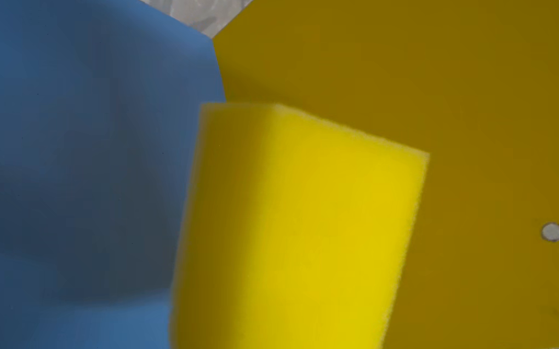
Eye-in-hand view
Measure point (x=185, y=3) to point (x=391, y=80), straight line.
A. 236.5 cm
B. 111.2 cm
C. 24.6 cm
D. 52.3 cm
C.
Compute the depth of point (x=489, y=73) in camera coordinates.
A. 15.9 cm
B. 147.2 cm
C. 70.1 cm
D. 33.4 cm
A.
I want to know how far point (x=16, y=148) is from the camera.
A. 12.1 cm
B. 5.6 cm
A.
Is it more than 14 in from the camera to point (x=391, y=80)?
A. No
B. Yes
A.
